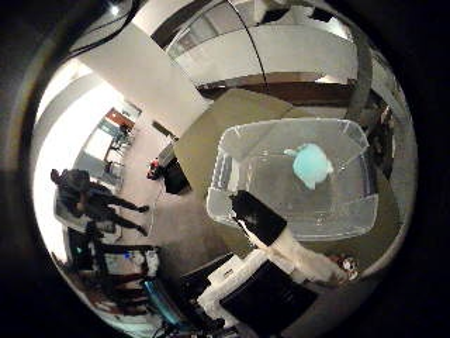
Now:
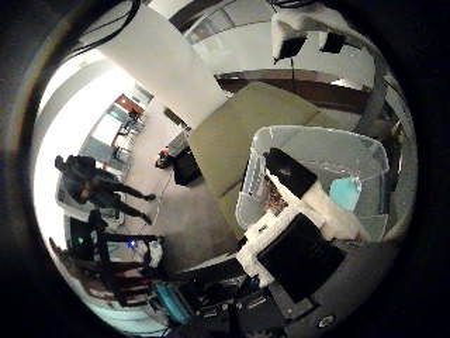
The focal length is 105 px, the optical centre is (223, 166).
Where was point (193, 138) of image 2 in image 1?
[178, 147]
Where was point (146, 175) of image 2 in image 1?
[139, 187]
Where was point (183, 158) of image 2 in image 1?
[172, 168]
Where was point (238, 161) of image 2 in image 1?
hidden
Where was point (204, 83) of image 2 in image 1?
[185, 93]
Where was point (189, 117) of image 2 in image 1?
[177, 128]
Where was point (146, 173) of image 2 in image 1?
[139, 186]
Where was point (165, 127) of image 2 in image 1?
[154, 139]
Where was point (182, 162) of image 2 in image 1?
[171, 172]
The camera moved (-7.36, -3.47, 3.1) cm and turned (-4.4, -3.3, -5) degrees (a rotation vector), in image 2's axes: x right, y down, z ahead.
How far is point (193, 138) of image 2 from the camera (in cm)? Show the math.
In image 1: (178, 147)
Lens distortion: small
With the camera's turn undone = (178, 147) rotated by (4.4, 3.3, 5) degrees = (186, 135)
Disparity in x = 186 - 193 = -7 px, too small to triangulate
Depth by eye ~ 79.6 cm
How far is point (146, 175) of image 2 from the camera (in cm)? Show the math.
In image 1: (139, 187)
Lens distortion: too large to triangulate
Depth by eye ~ 200.1 cm
